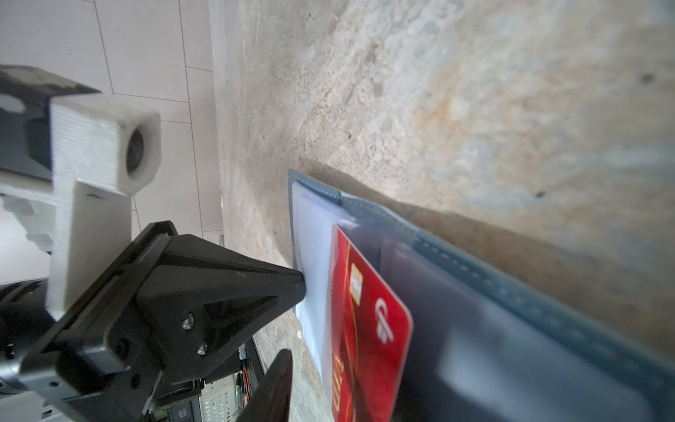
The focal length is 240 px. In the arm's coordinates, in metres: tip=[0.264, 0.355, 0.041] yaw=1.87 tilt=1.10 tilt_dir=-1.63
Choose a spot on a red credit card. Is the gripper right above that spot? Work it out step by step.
Red credit card: pixel (371, 320)
Where the gripper would land: (340, 356)
Error right in the picture: about 0.023 m
Error up in the picture: about 0.026 m
Picture right, in the arm's axes = (cos(yaw), sin(yaw)) = (cos(1.87), sin(1.87)) = (-0.295, 0.956)
Picture up, in the arm's axes = (-sin(yaw), cos(yaw)) = (-0.956, -0.295)
Move = error right * picture right + error up * picture up = 0.023 * (-0.295, 0.956) + 0.026 * (-0.956, -0.295) = (-0.032, 0.014) m
New position = tip + move = (0.264, 0.355) + (-0.032, 0.014) = (0.232, 0.369) m
Distance to move = sqrt((-0.032)^2 + 0.014^2) = 0.035 m
Lined up (within 0.02 m)? 0.035 >= 0.02, so no
